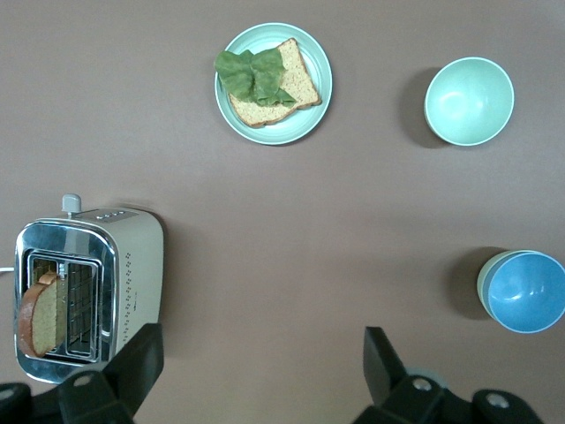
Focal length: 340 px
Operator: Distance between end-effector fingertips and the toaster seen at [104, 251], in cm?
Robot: 39.1 cm, roughly.
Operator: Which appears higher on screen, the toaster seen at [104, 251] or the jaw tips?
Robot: The toaster seen at [104, 251] is higher in the picture.
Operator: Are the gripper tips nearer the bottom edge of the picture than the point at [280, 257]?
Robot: Yes.
